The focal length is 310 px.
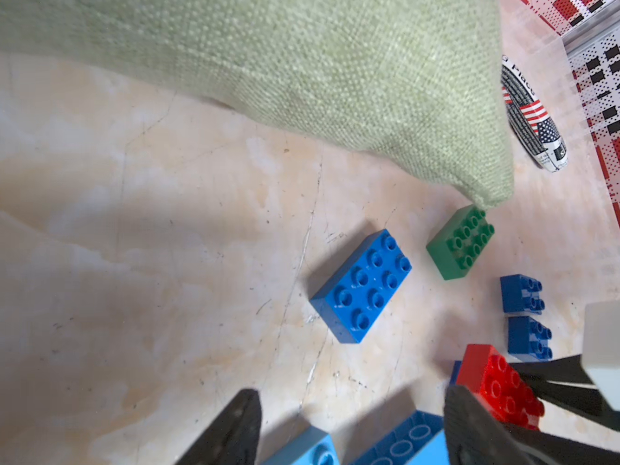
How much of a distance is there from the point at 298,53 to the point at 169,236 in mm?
102

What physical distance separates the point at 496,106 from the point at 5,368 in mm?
208

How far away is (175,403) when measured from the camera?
0.477ft

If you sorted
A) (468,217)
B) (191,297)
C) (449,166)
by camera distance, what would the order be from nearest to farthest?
1. (449,166)
2. (191,297)
3. (468,217)

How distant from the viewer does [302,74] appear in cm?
10.8

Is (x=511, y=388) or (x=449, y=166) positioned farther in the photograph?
(x=511, y=388)

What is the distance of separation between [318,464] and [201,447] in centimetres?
9.2

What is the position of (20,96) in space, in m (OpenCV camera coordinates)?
(-0.119, -0.053, 0.146)

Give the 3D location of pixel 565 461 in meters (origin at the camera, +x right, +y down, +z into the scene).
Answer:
(0.135, 0.113, 0.150)

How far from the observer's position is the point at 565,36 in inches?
23.25

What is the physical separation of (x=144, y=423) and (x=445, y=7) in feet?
0.610

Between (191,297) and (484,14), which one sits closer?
(484,14)

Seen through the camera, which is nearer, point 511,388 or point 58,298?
point 58,298

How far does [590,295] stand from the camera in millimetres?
371

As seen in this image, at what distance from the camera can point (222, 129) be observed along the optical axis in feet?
0.605

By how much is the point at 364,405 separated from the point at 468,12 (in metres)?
0.190

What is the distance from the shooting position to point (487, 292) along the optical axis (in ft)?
0.874

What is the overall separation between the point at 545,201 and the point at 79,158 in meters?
0.460

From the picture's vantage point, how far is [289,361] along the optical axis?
0.564ft

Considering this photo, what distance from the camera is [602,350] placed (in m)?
0.108

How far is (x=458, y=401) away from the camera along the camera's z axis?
81 millimetres

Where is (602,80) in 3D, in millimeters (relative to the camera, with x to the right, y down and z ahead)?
(601, -292, 562)

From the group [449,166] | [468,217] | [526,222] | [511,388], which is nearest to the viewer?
[449,166]
